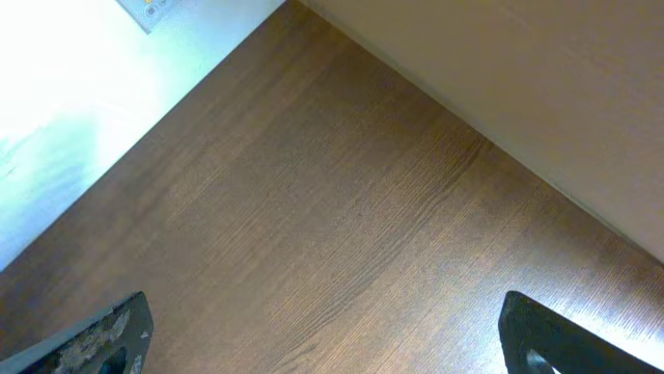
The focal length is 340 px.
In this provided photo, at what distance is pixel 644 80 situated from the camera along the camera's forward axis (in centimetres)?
26.4

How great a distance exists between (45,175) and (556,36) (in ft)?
2.055

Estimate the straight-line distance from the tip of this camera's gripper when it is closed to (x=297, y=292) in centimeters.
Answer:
38.2

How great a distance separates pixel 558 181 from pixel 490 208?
92 millimetres

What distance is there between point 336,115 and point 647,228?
413mm

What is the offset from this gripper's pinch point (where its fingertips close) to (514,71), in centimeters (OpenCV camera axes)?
(19.7, -15.7, 26.1)

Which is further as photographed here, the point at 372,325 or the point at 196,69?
the point at 196,69

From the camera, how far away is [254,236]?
484 millimetres

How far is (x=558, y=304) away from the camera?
16.54 inches

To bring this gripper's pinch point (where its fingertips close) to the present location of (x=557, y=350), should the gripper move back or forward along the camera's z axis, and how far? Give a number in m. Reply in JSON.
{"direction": "back", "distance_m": 0.023}

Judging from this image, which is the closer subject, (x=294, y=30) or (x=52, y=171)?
(x=52, y=171)

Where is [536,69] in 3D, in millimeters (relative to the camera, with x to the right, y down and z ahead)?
(207, -116, 331)

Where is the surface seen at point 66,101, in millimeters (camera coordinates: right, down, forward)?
(-329, -106, 418)

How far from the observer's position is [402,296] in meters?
0.442

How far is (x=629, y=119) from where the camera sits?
0.300m

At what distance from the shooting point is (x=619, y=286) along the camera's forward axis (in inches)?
16.44

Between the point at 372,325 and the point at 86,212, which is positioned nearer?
the point at 372,325

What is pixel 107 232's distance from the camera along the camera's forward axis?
1.675 ft

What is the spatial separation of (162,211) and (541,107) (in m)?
0.521

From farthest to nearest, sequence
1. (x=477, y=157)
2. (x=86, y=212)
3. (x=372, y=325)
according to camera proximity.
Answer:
(x=86, y=212) → (x=477, y=157) → (x=372, y=325)

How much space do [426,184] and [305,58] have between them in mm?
282

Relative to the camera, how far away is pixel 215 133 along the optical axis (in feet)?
1.750

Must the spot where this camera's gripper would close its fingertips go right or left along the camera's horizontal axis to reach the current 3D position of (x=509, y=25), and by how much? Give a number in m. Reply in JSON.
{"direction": "right", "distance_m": 0.172}

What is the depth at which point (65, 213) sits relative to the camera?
52.6cm

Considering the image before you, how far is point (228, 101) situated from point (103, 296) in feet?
1.138

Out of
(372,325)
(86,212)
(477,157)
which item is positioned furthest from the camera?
(86,212)

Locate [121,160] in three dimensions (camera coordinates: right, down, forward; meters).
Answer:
(-0.334, -0.041, 0.540)
